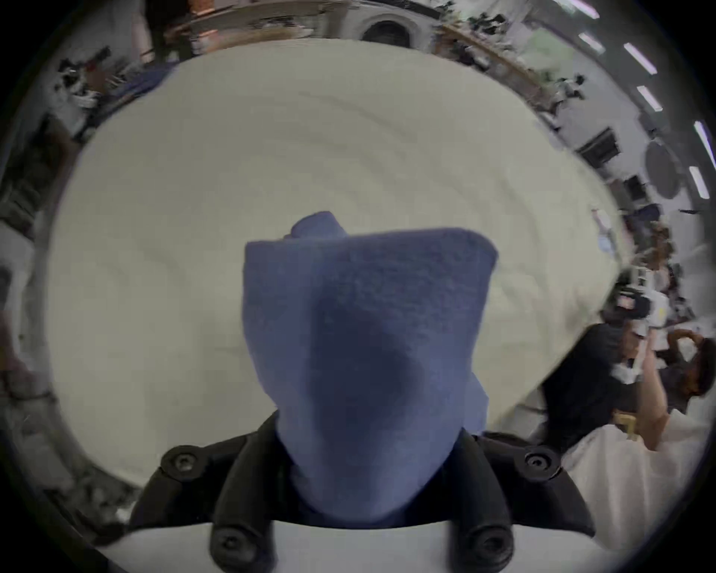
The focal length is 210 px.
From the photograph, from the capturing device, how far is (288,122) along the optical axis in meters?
0.228

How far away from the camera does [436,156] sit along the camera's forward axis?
0.268m

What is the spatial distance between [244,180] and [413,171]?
20.9 cm

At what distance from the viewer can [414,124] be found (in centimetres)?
28.1

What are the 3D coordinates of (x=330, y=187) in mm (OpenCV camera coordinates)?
(-30, -109, 216)

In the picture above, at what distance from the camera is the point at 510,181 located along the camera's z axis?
0.308 meters

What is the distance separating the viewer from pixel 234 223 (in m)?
0.191

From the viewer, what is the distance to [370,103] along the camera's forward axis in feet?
0.900

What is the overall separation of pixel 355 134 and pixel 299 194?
0.133 meters

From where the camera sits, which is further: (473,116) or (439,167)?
(473,116)

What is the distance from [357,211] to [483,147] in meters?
0.332

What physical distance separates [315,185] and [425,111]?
302 mm

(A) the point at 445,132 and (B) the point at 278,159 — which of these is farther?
(A) the point at 445,132

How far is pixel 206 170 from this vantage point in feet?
0.620

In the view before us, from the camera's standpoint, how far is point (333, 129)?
0.785 ft

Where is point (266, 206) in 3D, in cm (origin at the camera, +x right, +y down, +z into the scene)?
(-9.7, -8.5, 20.1)

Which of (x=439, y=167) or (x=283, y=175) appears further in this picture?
(x=439, y=167)

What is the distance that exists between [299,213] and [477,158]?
0.327 meters

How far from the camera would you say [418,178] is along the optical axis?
0.248 meters

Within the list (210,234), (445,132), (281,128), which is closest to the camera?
(210,234)

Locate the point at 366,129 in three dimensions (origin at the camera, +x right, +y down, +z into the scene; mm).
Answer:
(12, -227, 252)

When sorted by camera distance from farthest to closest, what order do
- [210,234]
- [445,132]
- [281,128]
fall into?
[445,132] → [281,128] → [210,234]

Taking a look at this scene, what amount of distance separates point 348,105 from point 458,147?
0.201 m
